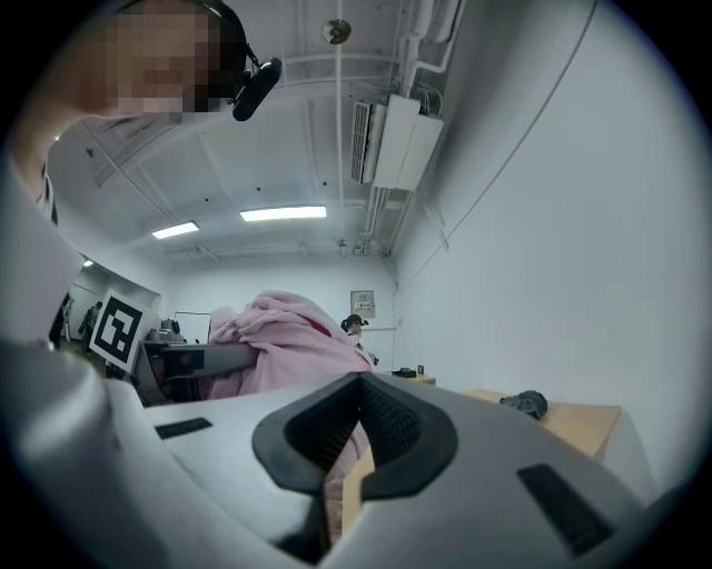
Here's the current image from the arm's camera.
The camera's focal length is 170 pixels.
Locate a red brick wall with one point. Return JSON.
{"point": null}

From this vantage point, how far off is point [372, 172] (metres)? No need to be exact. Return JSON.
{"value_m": 1.7}

